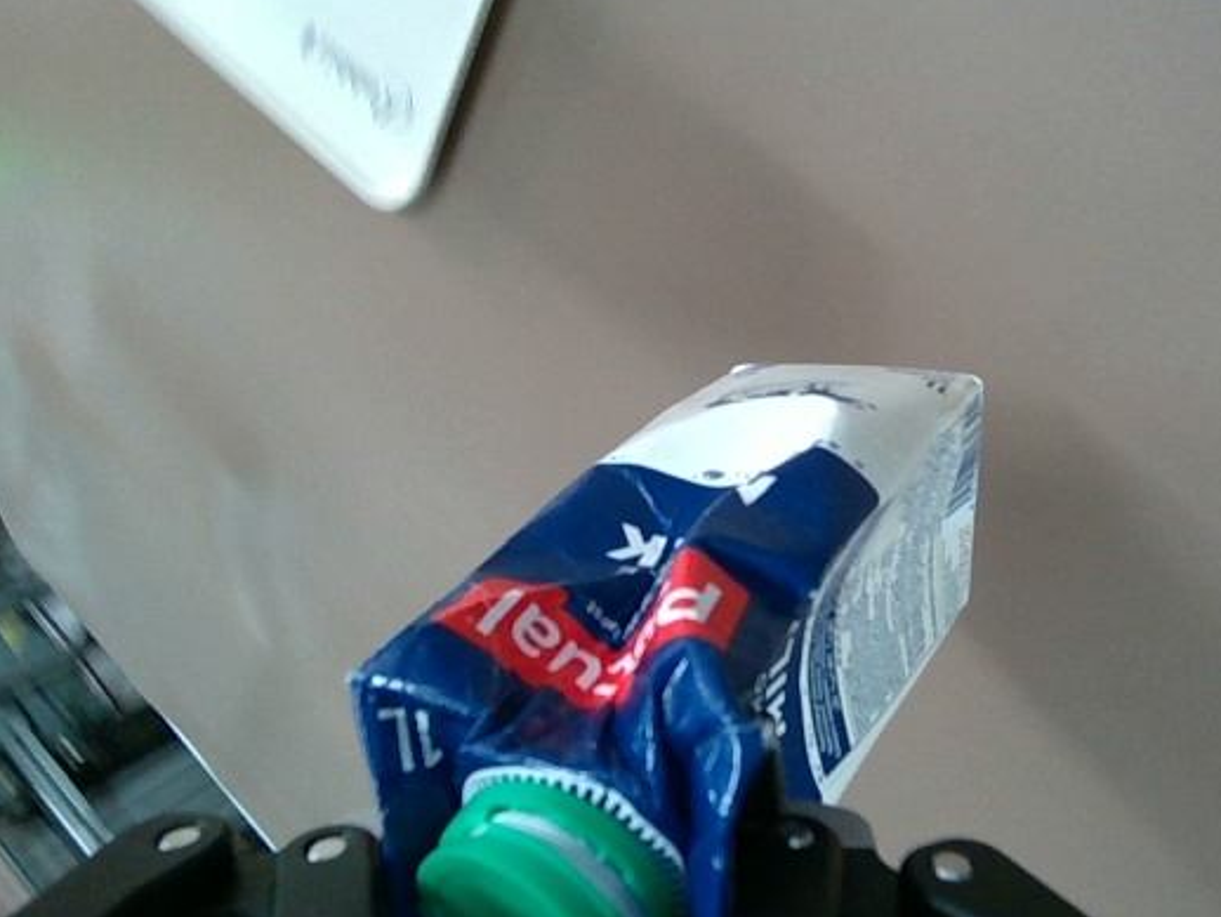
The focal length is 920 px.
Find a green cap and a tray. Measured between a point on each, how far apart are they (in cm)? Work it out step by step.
Green cap: at (545, 892), depth: about 10.5 cm
Tray: at (286, 8), depth: about 48.9 cm
Gap in the image plane: about 35.5 cm
Depth gap = 48.9 - 10.5 = 38.4 cm
Distance = sqrt(gap in the image plane^2 + depth gap^2) = sqrt(35.5^2 + 38.4^2) = 52.3 cm
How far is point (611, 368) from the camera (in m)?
0.456
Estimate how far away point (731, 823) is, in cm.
10.8
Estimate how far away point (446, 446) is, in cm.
53.5
